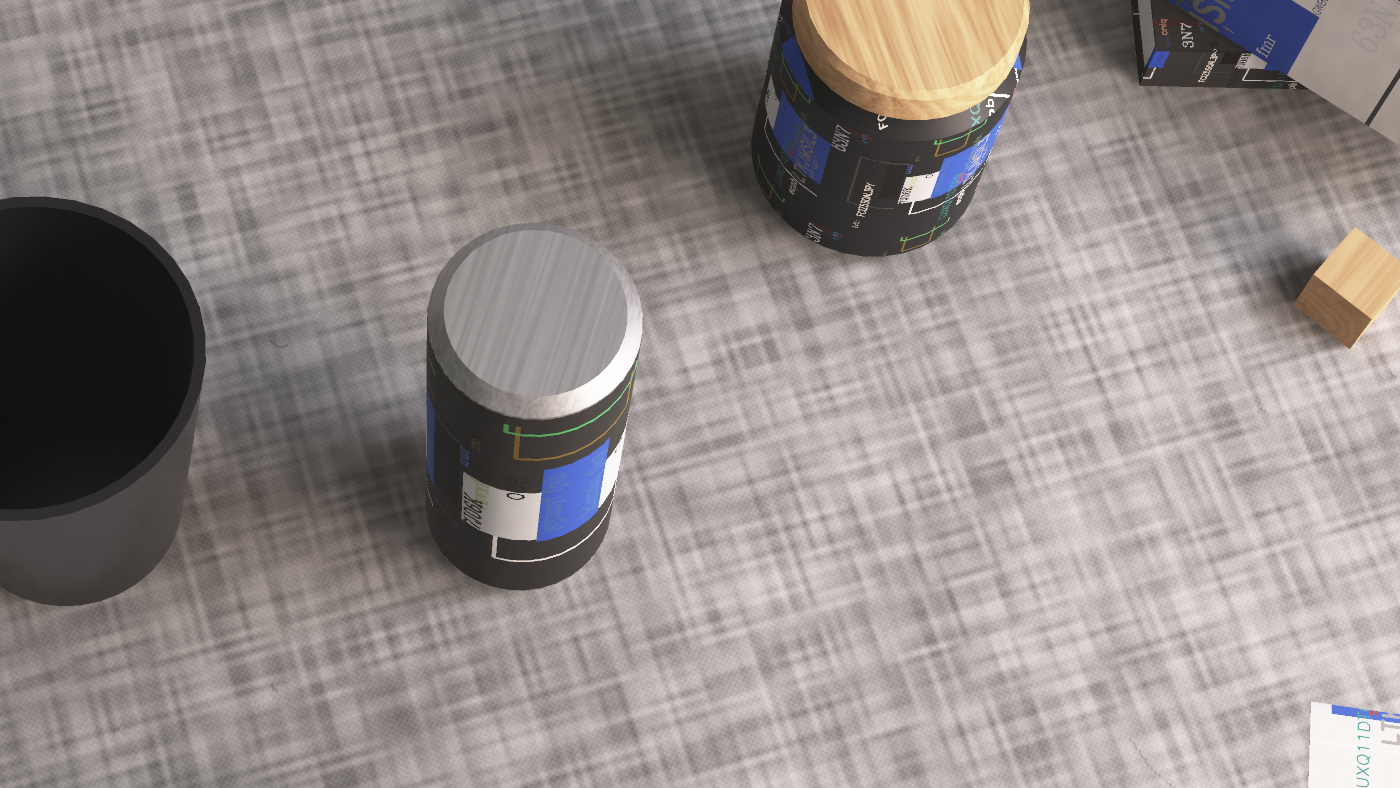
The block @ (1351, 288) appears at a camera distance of 83.9 centimeters.
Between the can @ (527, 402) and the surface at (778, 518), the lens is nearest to the can @ (527, 402).
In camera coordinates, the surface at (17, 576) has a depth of 75.3 centimeters.
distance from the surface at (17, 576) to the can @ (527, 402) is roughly 16.6 centimeters
